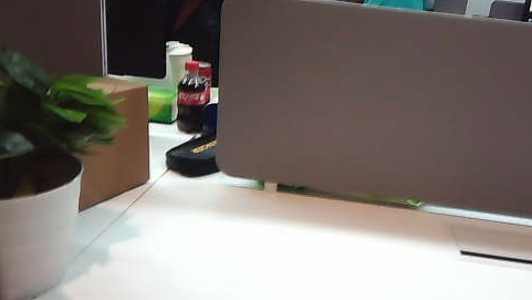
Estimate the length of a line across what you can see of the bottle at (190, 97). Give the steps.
Actual span ≈ 6.5 cm
Edge pixels: (177, 97), (206, 97)
Apparent span = 206 - 177 = 29 px
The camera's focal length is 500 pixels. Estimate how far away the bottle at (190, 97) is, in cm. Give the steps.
Depth = focal length * actual span / apparent span = 500 * 6.5 / 29 = 112.1 cm
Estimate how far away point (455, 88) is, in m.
0.821
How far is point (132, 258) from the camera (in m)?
0.666
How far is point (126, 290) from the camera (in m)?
0.600
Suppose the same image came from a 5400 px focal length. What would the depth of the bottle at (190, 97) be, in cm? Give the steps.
Depth = focal length * actual span / apparent span = 5400 * 6.5 / 29 = 1210.3 cm
